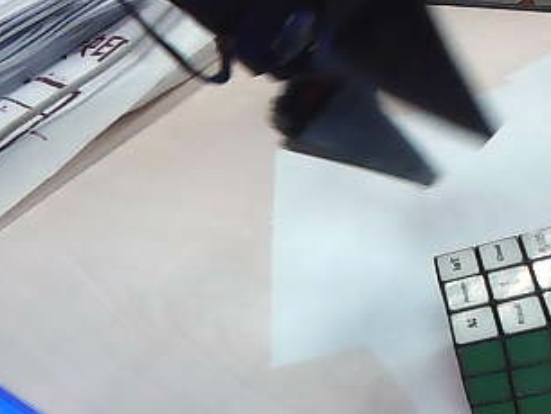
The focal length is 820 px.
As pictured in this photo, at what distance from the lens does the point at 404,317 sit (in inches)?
16.41

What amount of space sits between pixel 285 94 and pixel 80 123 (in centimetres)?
30.7

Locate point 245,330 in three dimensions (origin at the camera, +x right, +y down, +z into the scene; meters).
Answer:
(-0.016, 0.068, 0.451)

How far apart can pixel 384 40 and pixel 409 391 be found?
162 mm

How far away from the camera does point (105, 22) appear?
2.582 feet

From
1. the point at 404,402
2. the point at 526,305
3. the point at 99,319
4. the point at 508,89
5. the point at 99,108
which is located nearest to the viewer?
the point at 526,305

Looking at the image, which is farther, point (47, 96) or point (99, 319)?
point (47, 96)

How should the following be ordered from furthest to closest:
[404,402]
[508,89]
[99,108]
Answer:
[99,108] → [508,89] → [404,402]

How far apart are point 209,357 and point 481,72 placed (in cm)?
29.2

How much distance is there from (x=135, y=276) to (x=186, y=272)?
0.036m

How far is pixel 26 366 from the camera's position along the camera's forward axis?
0.493 m

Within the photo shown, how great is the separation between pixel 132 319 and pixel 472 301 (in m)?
0.235

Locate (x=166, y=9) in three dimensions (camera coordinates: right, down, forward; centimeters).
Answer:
(-9.8, -17.9, 77.2)

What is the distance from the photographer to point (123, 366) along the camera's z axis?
46.3 cm

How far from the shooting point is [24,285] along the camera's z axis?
56.0 cm

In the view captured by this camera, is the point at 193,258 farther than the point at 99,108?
No

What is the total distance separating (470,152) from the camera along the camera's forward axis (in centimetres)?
51.1

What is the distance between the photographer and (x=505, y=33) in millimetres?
619

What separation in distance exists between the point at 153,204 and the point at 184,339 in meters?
0.150

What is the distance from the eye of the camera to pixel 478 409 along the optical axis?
1.106 ft

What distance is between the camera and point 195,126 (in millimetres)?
659

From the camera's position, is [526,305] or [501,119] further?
[501,119]

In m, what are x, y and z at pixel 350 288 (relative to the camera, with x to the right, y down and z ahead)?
(0.041, 0.045, 0.449)
